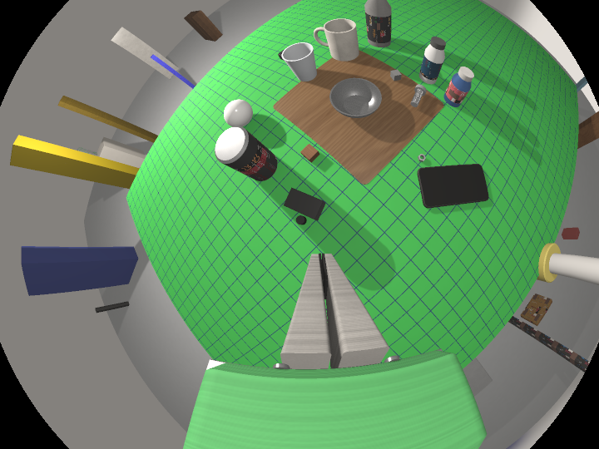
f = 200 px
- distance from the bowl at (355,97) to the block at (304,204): 249 millimetres
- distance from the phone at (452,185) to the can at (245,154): 356 millimetres
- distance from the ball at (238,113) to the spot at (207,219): 249 millimetres
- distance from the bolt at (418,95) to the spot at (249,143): 339 millimetres
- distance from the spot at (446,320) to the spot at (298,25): 861 millimetres
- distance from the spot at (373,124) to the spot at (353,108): 54 millimetres
